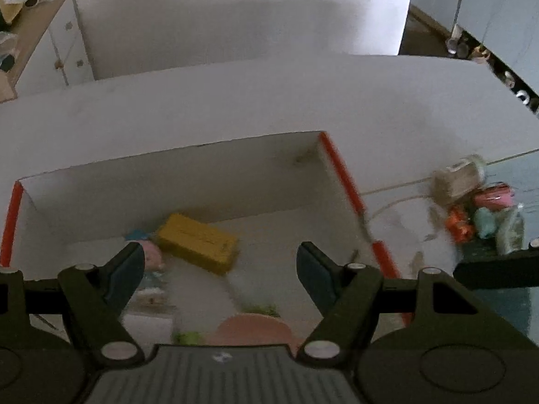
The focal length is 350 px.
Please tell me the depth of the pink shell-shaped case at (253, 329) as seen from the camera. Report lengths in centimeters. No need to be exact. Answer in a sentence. In this image, the depth of the pink shell-shaped case at (253, 329) is roughly 26 centimeters.
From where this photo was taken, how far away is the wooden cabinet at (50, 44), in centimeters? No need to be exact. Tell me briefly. The depth of the wooden cabinet at (50, 44) is 74 centimeters.
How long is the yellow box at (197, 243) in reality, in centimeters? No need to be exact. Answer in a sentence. In the real world, the longest dimension of the yellow box at (197, 243) is about 8 centimeters.
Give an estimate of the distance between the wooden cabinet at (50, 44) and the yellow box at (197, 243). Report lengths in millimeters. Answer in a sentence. The segment joining the wooden cabinet at (50, 44) and the yellow box at (197, 243) has a length of 700 millimeters.
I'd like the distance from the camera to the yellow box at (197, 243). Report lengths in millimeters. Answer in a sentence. In camera coordinates, the yellow box at (197, 243) has a depth of 305 millimeters.
